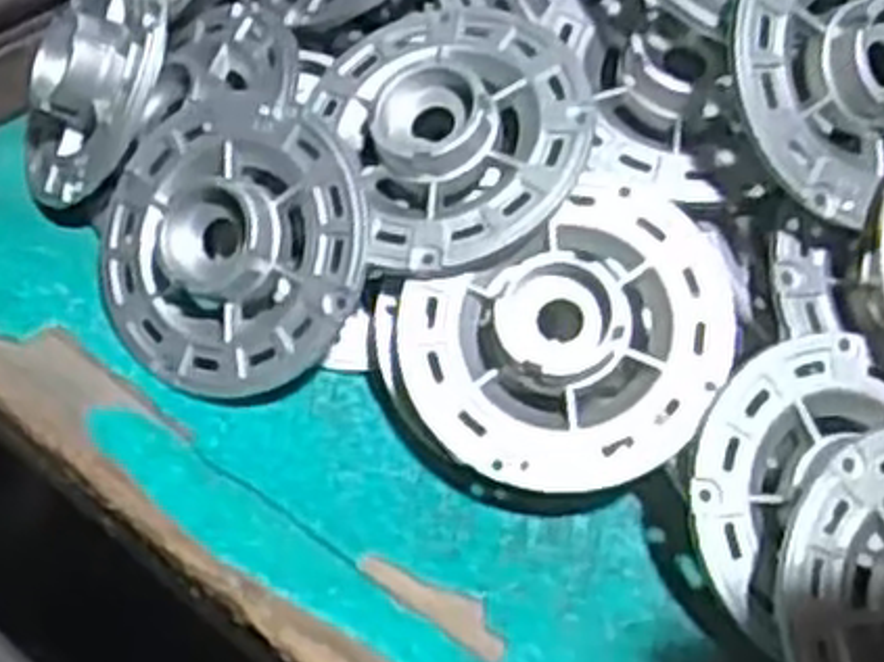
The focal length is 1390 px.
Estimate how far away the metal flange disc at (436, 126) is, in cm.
50.4
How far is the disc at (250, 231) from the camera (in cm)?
50.9
